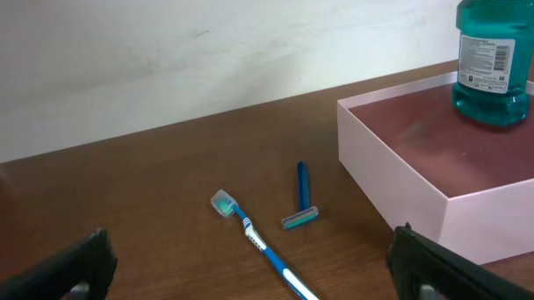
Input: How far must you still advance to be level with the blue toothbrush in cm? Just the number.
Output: 21.4
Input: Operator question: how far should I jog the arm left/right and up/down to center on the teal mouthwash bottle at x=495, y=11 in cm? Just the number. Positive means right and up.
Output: [23.8, 6.6]
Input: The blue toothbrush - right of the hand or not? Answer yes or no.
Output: no
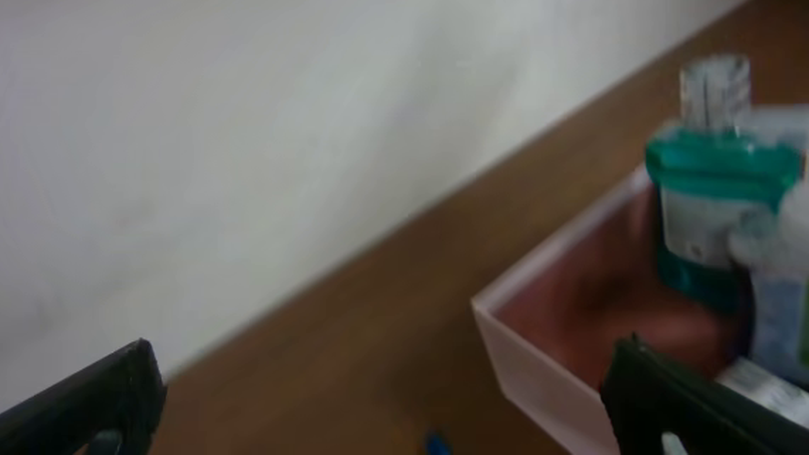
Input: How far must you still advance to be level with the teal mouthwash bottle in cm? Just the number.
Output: 17.7
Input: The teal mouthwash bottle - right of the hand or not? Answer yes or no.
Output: yes
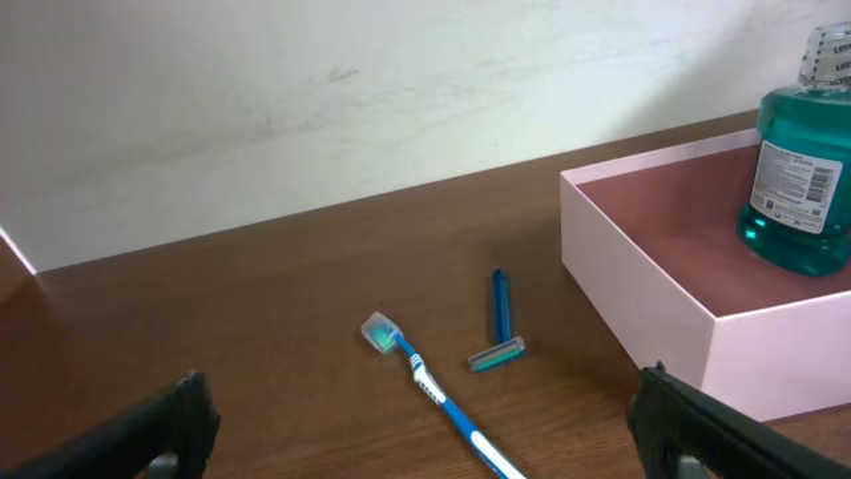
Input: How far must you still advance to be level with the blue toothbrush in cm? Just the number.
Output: 21.4
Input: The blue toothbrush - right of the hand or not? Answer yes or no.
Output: no
